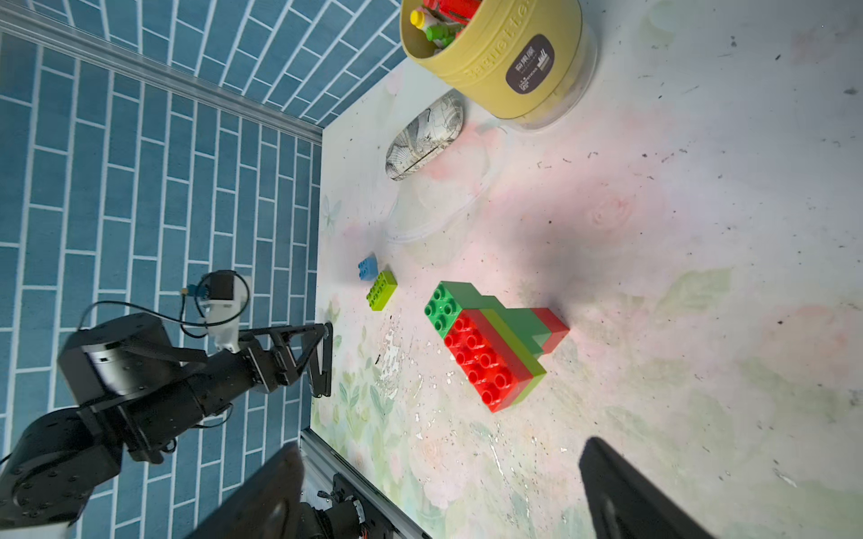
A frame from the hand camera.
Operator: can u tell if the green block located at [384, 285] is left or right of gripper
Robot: left
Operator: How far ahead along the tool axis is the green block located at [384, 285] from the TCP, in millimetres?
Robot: Still 402 millimetres.
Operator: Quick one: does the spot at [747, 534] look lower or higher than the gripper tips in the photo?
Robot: In the photo, the spot at [747, 534] appears lower than the gripper tips.
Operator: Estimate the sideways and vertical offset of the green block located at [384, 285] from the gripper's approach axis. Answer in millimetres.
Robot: It's 92 millimetres to the left and 158 millimetres down in the gripper's frame.
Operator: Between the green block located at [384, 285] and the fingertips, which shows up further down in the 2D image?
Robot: In the 2D image, the fingertips appear further down.
